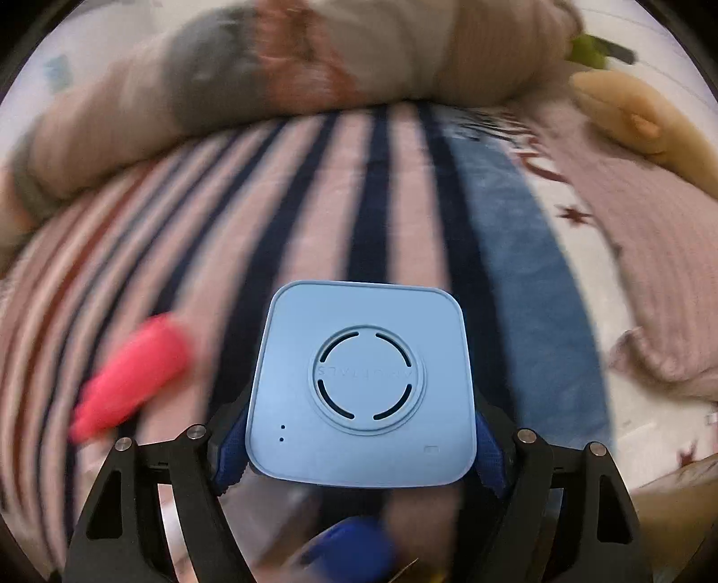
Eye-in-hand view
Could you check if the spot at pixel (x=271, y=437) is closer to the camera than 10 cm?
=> yes
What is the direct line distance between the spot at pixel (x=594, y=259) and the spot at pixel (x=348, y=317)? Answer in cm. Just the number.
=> 19.2
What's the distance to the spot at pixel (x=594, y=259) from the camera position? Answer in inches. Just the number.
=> 5.9
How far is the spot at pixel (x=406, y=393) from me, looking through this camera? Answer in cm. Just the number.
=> 8.8
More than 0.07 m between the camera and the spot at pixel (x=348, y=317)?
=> yes
